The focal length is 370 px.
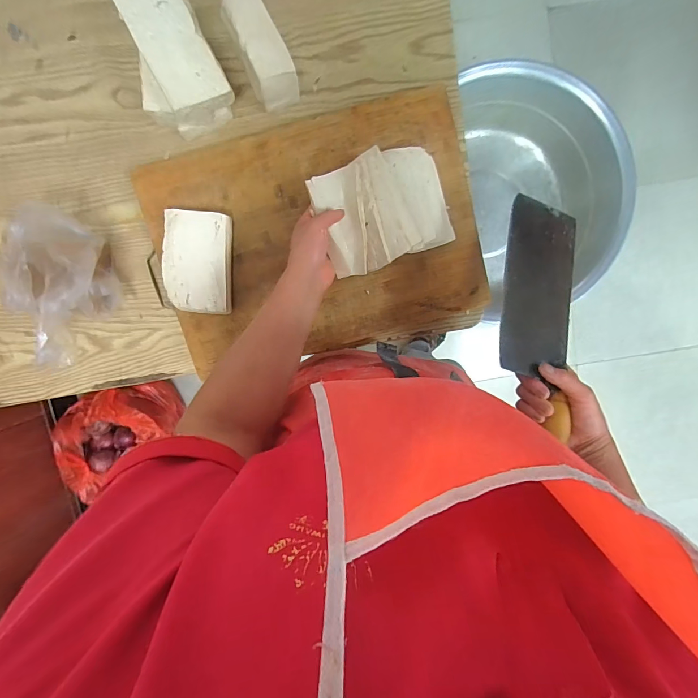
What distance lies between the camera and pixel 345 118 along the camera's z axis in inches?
20.79

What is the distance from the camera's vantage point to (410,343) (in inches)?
47.09

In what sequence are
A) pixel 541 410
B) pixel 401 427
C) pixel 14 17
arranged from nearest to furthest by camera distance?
pixel 401 427
pixel 541 410
pixel 14 17

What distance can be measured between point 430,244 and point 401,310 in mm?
103

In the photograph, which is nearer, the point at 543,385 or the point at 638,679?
the point at 638,679

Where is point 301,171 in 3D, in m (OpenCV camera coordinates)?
(-0.069, -0.257, 0.535)

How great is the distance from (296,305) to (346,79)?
38.2 centimetres

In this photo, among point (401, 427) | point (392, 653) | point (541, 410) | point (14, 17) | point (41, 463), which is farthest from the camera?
point (41, 463)

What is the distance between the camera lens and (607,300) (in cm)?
132.9

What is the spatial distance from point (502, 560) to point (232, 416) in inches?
9.54

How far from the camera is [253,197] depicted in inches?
21.15

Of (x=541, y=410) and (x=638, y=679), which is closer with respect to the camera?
(x=638, y=679)

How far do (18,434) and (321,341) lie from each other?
104.5 cm

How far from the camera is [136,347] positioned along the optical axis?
1.898ft

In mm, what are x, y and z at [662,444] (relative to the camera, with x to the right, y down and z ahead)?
(1191, 365, 1406)

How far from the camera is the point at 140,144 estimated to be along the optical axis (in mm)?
549

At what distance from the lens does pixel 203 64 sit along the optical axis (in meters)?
0.450

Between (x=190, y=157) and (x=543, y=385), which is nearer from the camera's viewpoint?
(x=543, y=385)

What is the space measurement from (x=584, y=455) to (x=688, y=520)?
1.530m

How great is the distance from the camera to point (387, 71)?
549 millimetres

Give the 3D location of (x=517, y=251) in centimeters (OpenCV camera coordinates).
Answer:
(20.6, -11.8, 45.1)

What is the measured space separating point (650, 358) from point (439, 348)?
0.791m

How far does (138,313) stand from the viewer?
0.574 m
